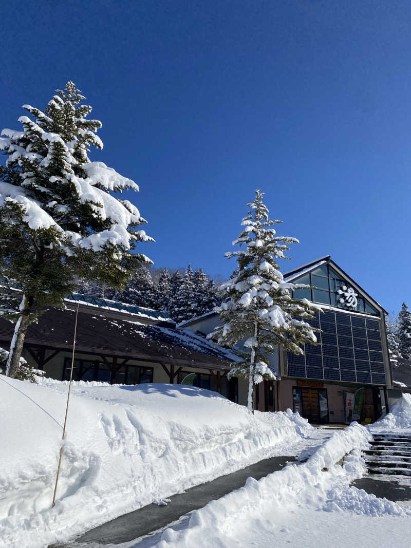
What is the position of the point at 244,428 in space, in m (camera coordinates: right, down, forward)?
(1.24, 4.92, 11.71)

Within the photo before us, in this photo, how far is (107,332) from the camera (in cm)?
1956

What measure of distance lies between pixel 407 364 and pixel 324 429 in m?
20.4

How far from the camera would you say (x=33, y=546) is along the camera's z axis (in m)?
4.37

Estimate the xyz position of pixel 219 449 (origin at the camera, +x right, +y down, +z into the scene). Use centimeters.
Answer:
(36, 465, 971)

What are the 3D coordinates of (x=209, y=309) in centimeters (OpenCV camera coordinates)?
(49, 450, 4653)

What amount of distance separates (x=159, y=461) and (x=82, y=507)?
85.2 inches

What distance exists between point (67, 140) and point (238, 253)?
908 centimetres

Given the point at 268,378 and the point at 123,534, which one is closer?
the point at 123,534

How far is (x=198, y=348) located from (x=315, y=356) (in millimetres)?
8718

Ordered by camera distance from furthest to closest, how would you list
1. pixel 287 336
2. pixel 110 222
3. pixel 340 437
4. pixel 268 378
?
1. pixel 287 336
2. pixel 268 378
3. pixel 340 437
4. pixel 110 222

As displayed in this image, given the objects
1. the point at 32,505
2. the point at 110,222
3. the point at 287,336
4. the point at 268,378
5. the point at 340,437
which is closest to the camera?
the point at 32,505

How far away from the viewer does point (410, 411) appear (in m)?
25.5

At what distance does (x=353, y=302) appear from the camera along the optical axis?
29641 millimetres

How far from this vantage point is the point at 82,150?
10.4 metres

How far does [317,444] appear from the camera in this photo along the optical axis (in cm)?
1347

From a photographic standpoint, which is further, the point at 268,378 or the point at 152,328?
the point at 152,328

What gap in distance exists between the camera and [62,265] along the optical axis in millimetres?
9773

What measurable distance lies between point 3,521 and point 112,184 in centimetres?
808

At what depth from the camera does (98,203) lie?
920 centimetres

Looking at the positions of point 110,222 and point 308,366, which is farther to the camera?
point 308,366

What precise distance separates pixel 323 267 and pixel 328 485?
2365 cm

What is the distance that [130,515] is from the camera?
5629mm
